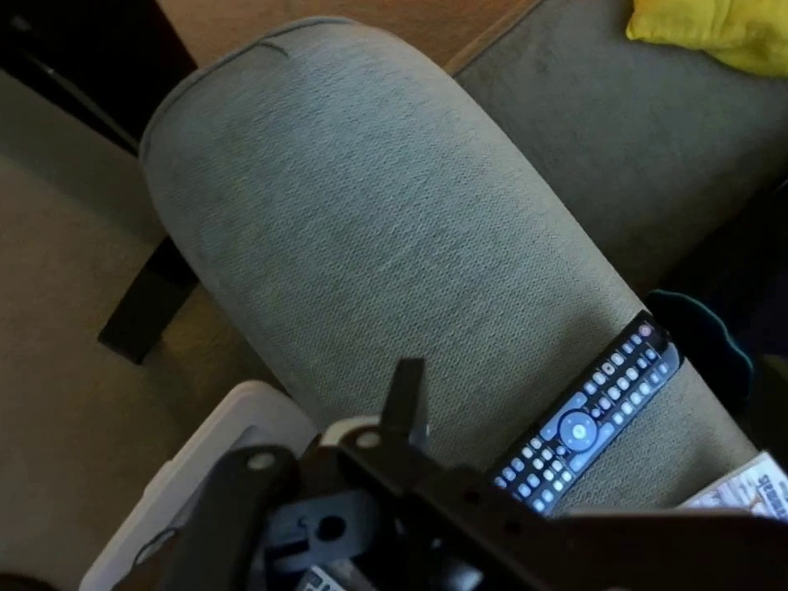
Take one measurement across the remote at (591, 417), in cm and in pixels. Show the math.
True size ≈ 4.7 cm
Endpoints: (563, 390), (613, 438)
Size in pixels = √((613 − 563)² + (438 − 390)²) = 69 px
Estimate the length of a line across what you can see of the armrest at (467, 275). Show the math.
True size ≈ 26.8 cm
Endpoints: (303, 408), (560, 201)
Size in pixels = √((560 − 303)² + (408 − 201)²) = 330 px
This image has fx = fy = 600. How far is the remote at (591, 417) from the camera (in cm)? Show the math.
Depth = focal length × true size ÷ size in pixels = 600 × 4.7 ÷ 69 = 40.9 cm
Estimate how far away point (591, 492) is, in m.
0.422
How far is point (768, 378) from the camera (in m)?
0.149
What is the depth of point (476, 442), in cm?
41.7
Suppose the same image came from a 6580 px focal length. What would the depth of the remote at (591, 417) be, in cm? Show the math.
Depth = focal length × true size ÷ size in pixels = 6580 × 4.7 ÷ 69 = 448.2 cm
